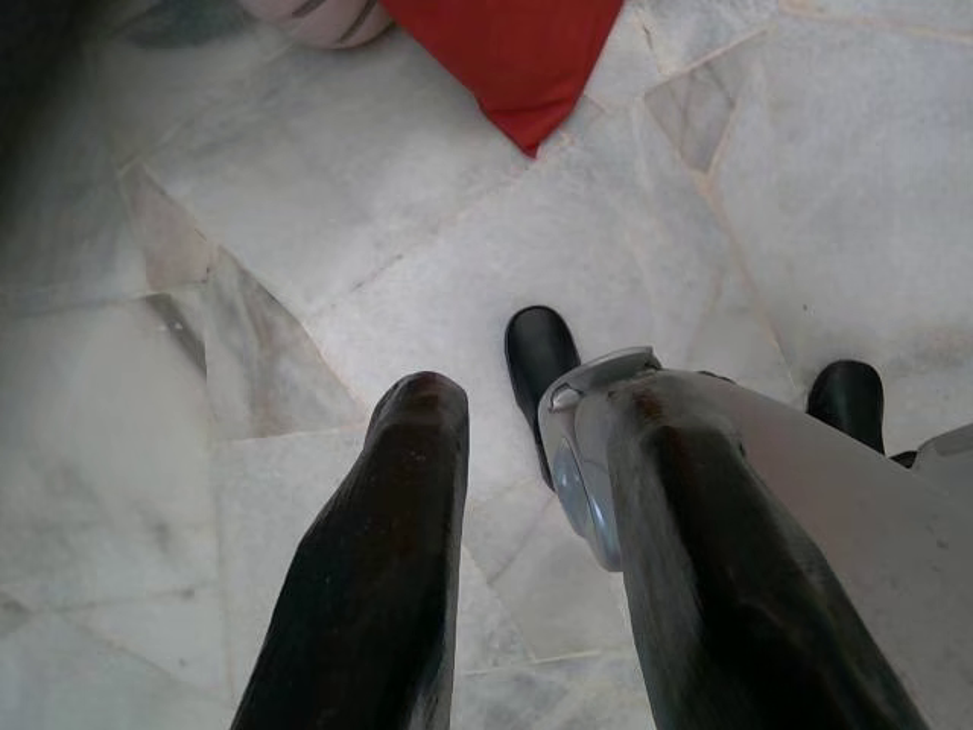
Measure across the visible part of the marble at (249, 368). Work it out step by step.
True size ≈ 12.6 cm
Opposite edges: (210, 398), (302, 329)
Size in pixels = √((302 - 210)² + (398 - 329)²) = 115 px
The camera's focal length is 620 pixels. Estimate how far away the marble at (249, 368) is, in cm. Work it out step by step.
Distance = focal length · true size / size in pixels = 620 · 12.6 / 115 = 67.9 cm
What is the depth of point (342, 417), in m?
0.651
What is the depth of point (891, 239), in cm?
62.2
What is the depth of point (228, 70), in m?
0.625
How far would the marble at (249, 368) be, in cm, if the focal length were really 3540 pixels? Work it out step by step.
Distance = focal length · true size / size in pixels = 3540 · 12.6 / 115 = 387.9 cm
